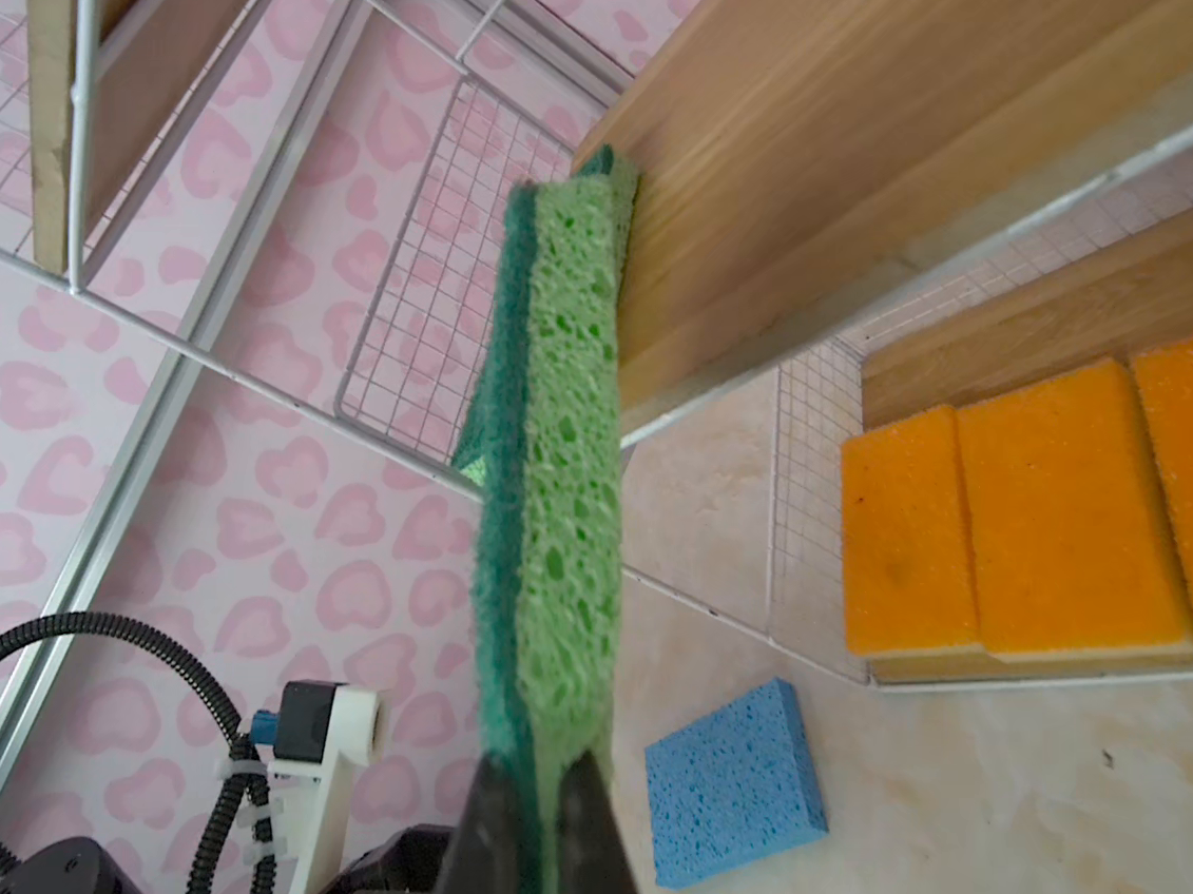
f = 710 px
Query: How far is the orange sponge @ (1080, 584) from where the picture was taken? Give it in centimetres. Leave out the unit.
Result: 28.7
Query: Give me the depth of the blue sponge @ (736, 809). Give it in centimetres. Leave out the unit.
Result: 40.2
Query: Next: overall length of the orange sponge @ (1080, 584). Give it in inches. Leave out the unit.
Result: 4.5
